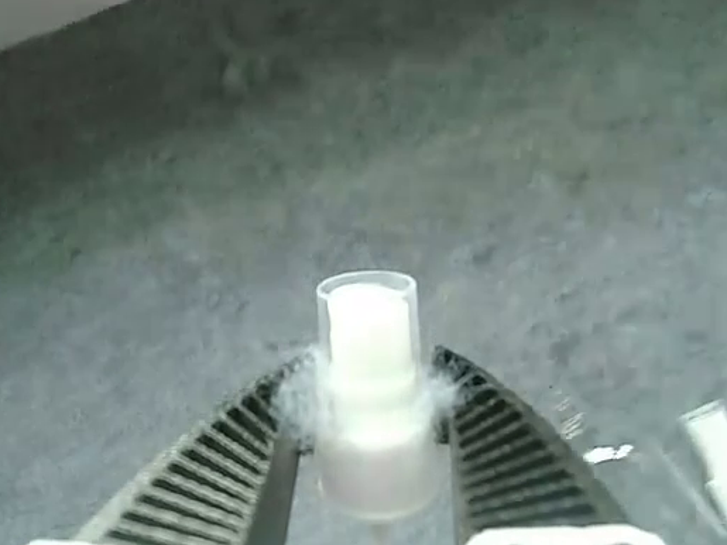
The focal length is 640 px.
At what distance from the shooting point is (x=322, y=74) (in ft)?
1.107

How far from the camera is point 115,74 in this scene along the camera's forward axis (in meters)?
0.364

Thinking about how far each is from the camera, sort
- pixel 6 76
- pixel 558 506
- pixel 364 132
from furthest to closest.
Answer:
pixel 6 76
pixel 364 132
pixel 558 506

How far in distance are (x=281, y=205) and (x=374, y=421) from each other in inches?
8.61

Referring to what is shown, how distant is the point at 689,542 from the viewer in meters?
0.244

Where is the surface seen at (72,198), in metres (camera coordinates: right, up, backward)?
(-0.159, 0.041, -0.345)

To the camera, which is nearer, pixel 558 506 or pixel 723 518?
pixel 558 506

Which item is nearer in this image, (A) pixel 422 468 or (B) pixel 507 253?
(A) pixel 422 468

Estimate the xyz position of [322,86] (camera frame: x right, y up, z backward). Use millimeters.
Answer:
(-22, 98, -335)

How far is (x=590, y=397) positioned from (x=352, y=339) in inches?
7.19

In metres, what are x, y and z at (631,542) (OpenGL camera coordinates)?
(0.033, -0.033, -0.079)

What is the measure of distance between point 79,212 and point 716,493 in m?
0.323

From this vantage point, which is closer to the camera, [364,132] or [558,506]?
[558,506]

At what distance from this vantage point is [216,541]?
88mm

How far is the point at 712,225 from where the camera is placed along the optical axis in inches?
10.90

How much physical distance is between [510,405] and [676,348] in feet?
0.603

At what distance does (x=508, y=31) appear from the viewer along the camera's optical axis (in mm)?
322

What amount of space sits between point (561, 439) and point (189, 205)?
26.4cm

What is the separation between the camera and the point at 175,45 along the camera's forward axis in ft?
1.187

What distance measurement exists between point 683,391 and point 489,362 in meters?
0.077

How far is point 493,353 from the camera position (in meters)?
0.278

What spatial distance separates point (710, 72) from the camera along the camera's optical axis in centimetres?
29.6

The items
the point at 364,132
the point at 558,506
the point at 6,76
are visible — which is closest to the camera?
the point at 558,506
